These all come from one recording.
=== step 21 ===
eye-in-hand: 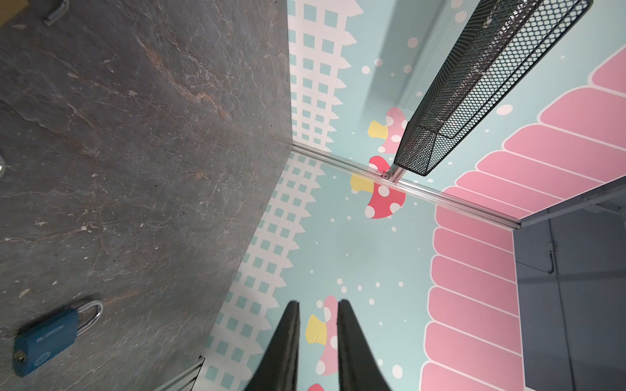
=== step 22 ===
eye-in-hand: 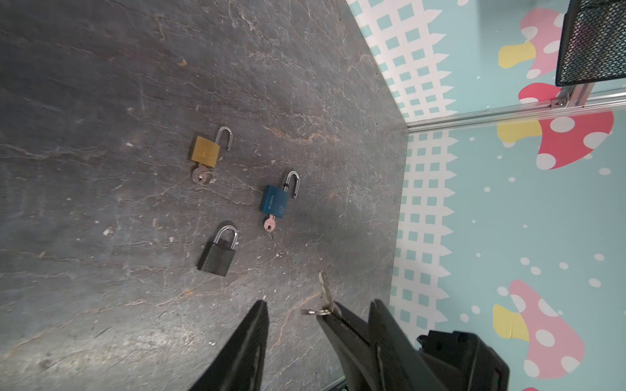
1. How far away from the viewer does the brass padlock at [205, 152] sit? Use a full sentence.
Relative to the camera, the brass padlock at [205, 152] sits at a depth of 22.6 centimeters.
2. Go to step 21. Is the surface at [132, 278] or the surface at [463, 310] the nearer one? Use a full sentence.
From the camera's viewpoint, the closer of the surface at [132, 278] and the surface at [463, 310] is the surface at [132, 278].
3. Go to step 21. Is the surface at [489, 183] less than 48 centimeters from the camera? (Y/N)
N.
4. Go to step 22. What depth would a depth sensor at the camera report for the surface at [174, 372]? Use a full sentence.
The camera sees the surface at [174, 372] at a depth of 21.4 centimeters.
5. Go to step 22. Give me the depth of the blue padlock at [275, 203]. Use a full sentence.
The estimated depth of the blue padlock at [275, 203] from the camera is 29.6 centimeters.
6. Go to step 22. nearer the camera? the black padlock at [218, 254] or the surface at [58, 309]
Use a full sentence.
In the comparison between the black padlock at [218, 254] and the surface at [58, 309], the closer to the camera is the surface at [58, 309].
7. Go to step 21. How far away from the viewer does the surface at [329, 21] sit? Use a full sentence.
Measured from the camera, the surface at [329, 21] is 50.0 centimeters away.
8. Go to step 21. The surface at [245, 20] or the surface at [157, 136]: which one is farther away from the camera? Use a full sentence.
Of the surface at [245, 20] and the surface at [157, 136], the camera is farther from the surface at [245, 20].
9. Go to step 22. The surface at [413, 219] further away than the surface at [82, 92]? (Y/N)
Y.
